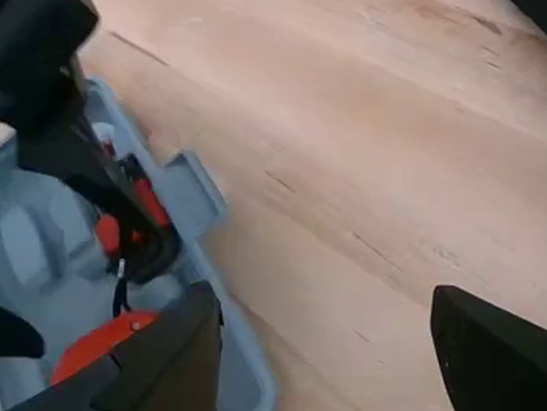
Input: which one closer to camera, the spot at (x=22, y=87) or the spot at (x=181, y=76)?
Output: the spot at (x=22, y=87)
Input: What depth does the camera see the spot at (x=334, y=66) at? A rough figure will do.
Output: roughly 0.26 metres
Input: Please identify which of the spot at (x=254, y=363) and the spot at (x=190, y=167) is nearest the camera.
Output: the spot at (x=254, y=363)
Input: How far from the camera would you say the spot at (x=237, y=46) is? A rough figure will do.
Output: roughly 0.28 metres
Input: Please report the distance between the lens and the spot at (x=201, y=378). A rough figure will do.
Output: roughly 0.09 metres
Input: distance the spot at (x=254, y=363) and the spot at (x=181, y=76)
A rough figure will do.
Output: roughly 0.16 metres
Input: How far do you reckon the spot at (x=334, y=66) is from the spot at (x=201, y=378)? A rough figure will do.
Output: roughly 0.20 metres
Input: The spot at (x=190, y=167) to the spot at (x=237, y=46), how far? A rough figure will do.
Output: roughly 0.08 metres
